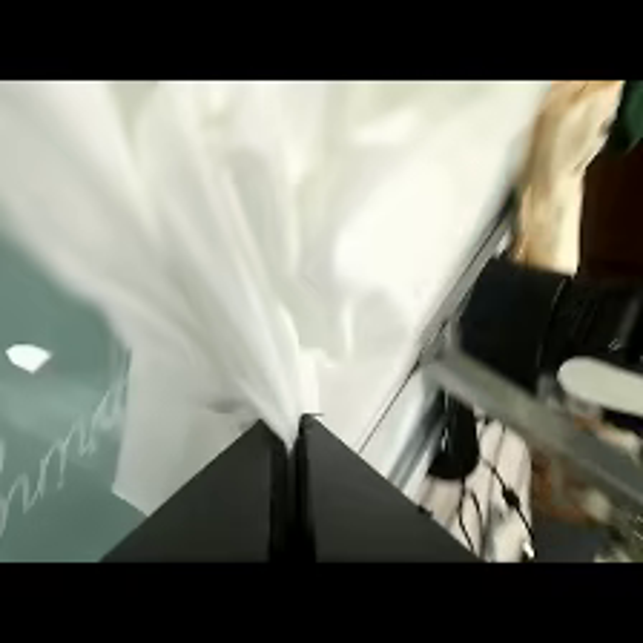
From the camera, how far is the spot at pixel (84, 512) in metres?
0.294 m
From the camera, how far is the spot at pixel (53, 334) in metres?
0.257 m
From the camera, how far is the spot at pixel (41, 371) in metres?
0.258 m
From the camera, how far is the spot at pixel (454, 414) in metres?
0.656 m
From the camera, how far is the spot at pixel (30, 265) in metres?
0.243 m
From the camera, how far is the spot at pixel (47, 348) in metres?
0.258 m
